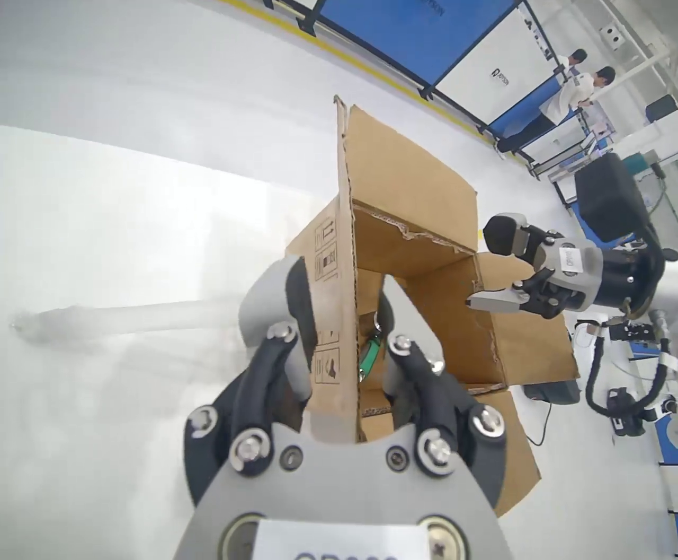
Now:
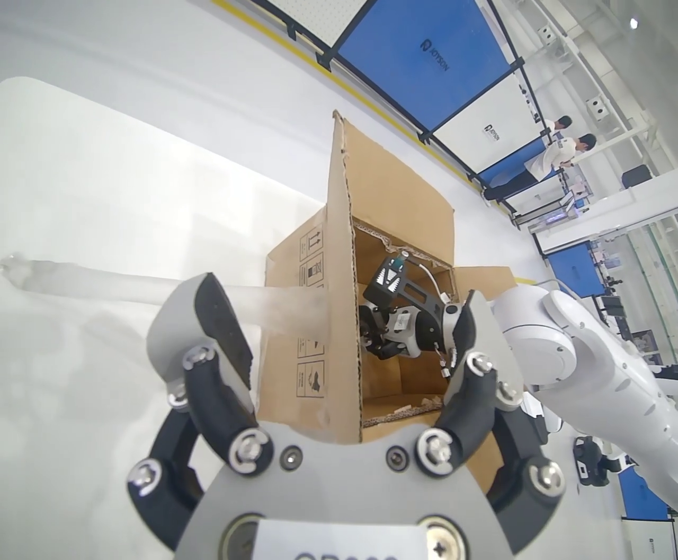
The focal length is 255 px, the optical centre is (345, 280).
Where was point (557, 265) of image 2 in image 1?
[582, 214]
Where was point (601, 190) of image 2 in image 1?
[624, 127]
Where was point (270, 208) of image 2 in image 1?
[256, 214]
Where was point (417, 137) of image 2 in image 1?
[418, 93]
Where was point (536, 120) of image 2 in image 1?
[547, 56]
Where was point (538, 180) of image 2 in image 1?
[555, 124]
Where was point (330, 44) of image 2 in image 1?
[311, 6]
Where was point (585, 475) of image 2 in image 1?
[619, 426]
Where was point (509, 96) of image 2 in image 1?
[515, 33]
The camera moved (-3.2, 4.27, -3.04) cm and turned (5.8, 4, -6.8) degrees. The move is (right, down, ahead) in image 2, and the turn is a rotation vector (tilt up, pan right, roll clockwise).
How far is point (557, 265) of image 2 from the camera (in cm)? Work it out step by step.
In image 1: (582, 214)
Lens distortion: too large to triangulate
Depth by eye ≈ 569.4 cm
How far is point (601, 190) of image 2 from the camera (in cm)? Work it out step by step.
In image 1: (624, 127)
Lens distortion: too large to triangulate
Depth by eye ≈ 521.2 cm
